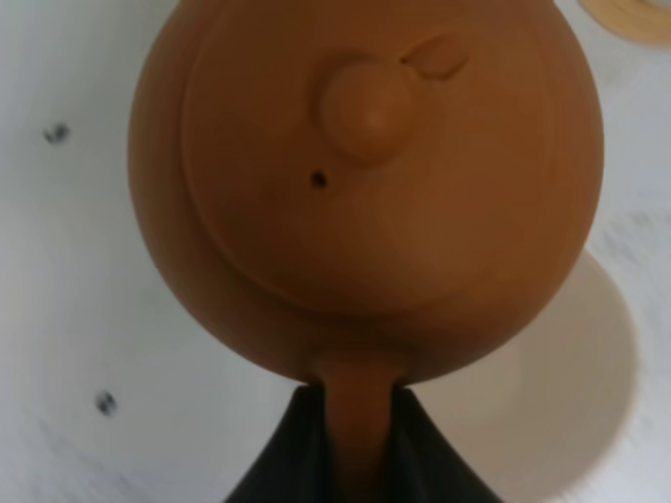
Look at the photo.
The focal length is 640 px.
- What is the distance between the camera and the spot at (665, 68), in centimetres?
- around 21.7 centimetres
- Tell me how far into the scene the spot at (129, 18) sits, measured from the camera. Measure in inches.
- around 9.8 inches
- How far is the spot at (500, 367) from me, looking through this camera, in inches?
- around 8.9 inches
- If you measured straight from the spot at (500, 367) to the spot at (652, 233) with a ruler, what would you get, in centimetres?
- around 6.8 centimetres
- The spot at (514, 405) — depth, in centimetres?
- around 22.5 centimetres
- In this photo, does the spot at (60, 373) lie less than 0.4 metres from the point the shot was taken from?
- yes
